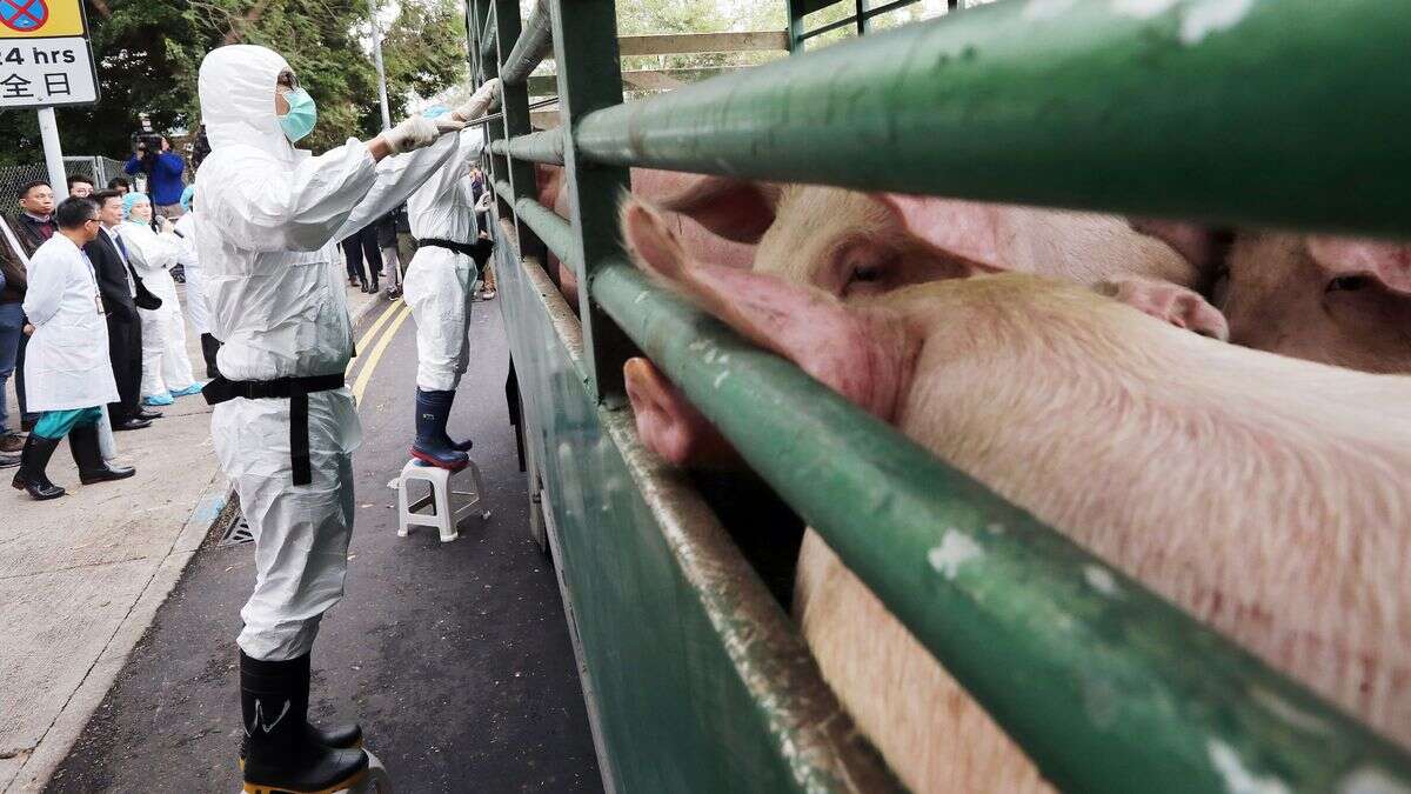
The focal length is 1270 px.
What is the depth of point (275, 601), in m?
2.977
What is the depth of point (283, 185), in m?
2.835
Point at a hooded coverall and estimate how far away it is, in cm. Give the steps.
Pixel: (285, 329)
Endpoints: (276, 54), (294, 655)
Span in the image = √((294 − 276)² + (655 − 54)²) = 601 px
True span ≈ 142.0 cm
Depth = focal length × true span ÷ span in the image = 1270 × 142.0 ÷ 601 = 300.1 cm
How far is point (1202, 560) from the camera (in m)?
1.172
